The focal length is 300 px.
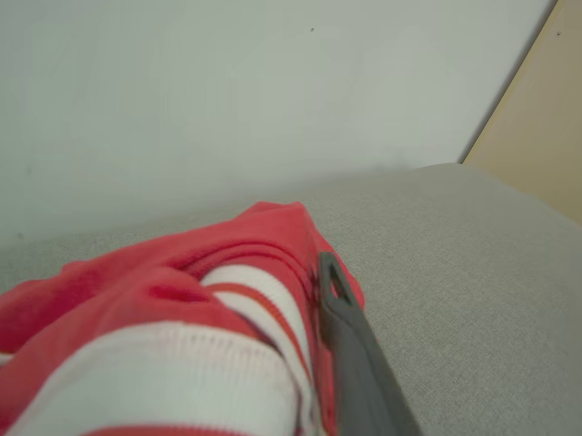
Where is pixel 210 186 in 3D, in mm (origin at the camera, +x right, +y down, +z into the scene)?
(-125, -48, 463)

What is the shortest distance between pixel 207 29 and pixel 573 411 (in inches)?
19.45

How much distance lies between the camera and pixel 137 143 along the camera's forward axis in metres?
0.376

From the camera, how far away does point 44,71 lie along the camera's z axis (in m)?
0.292

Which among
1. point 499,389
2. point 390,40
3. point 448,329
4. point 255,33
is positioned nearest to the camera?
point 499,389

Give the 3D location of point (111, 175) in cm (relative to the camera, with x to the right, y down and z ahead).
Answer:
(-22.6, -5.2, 38.0)

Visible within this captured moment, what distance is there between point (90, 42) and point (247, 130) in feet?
0.662

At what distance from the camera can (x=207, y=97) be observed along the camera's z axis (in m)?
0.388

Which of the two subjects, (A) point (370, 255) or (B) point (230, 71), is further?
(B) point (230, 71)

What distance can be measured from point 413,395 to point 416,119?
58.4 centimetres

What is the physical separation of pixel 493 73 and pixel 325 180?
0.496 meters

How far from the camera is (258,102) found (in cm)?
42.8

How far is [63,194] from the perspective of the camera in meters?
0.360

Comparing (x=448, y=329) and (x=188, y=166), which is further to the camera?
(x=188, y=166)

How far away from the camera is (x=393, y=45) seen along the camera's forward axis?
0.492 m

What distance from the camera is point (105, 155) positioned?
36.3 cm

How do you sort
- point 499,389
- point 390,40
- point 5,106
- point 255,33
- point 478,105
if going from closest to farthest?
point 499,389 < point 5,106 < point 255,33 < point 390,40 < point 478,105

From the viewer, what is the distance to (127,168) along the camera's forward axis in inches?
15.17

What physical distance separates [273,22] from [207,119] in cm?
14.4

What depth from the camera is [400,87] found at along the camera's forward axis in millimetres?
555

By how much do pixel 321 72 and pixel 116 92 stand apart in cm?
27.6

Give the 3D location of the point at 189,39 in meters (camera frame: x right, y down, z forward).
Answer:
(-0.113, -0.199, 0.344)
